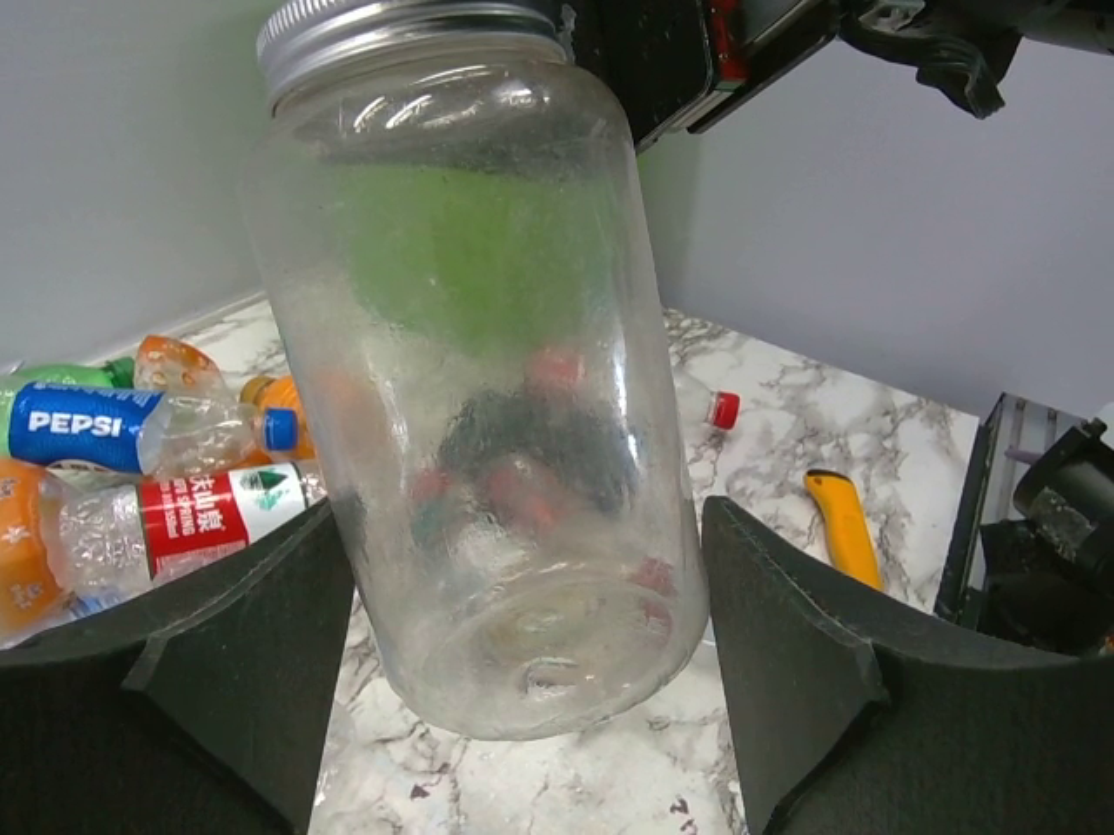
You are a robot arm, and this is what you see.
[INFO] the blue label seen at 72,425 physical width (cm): 5.0
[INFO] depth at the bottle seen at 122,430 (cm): 44.0
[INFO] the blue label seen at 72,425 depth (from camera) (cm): 43.3
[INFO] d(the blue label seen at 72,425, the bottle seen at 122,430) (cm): 3.0
